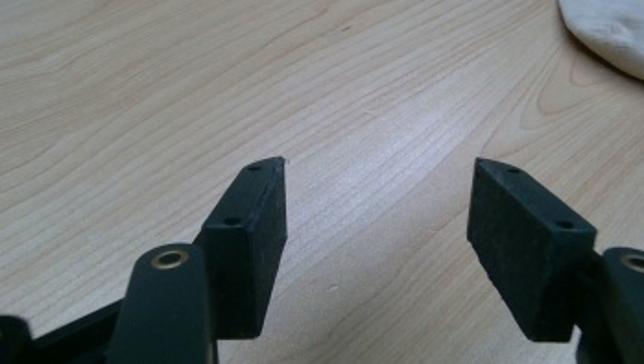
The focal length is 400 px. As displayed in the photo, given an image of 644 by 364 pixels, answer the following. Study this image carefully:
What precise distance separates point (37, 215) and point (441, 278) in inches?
6.31

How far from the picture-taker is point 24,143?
185 mm

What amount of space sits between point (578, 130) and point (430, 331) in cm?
12.0

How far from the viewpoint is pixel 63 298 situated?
14.7 cm

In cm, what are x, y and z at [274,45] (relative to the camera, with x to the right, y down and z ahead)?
(-2.6, -7.5, 21.7)

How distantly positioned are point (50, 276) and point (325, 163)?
112 millimetres

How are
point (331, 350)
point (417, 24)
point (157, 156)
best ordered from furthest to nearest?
1. point (417, 24)
2. point (157, 156)
3. point (331, 350)

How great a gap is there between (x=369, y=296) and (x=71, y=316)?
0.341 ft

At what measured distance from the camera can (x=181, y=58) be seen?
213 millimetres

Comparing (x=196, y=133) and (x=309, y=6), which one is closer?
(x=196, y=133)

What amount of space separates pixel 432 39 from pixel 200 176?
0.14m

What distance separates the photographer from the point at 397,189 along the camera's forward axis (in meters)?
0.17

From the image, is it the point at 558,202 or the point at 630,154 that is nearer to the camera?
the point at 558,202

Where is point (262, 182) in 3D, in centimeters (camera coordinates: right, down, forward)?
(-1.3, 0.0, 9.1)

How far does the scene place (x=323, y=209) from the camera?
0.534 feet

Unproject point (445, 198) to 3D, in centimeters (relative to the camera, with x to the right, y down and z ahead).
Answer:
(5.1, 0.7, 16.4)

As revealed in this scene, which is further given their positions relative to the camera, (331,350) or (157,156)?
(157,156)

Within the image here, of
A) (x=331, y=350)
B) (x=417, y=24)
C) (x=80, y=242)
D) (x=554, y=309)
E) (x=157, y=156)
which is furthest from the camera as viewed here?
(x=417, y=24)

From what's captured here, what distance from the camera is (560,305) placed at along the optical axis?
7.2 centimetres

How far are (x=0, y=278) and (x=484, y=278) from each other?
0.18m

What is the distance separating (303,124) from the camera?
0.19m

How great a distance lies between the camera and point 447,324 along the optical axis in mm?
138

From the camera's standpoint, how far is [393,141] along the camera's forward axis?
18.0 centimetres
